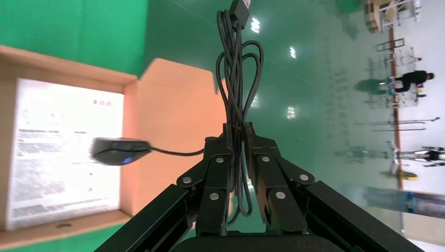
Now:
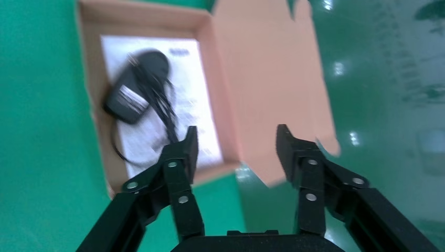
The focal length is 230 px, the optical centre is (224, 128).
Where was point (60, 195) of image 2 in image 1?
out of view
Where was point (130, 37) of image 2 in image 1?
[53, 84]
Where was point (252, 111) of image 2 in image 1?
[154, 169]
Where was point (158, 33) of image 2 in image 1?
[83, 83]
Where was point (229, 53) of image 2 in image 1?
[145, 116]
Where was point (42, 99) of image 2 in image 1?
out of view
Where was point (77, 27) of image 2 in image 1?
out of view
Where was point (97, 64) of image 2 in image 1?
[7, 104]
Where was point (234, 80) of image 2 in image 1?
[143, 140]
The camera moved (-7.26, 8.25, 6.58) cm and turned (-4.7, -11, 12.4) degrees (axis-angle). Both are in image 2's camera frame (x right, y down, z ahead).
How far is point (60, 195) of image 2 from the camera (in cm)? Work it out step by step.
Match in image 1: out of view, so can't triangulate
Depth ≈ 26.2 cm
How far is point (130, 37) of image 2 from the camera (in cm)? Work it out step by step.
Match in image 1: (53, 84)
Lens distortion: small
Corrected for the turn = (53, 84) rotated by (4.7, 11, -12.4) degrees = (105, 100)
Parallax in y = 100 − 37 = 63 px
Pixels from centre = 100 − 128 = -28 px
Depth = (focal length × move down − pixels from centre × move ahead) / parallax = (230 × 8.25 − (-28) × 6.58) / 63 = (1897.5 − (-184.24)) / 63 = 2081.74 / 63 = 33.0 cm
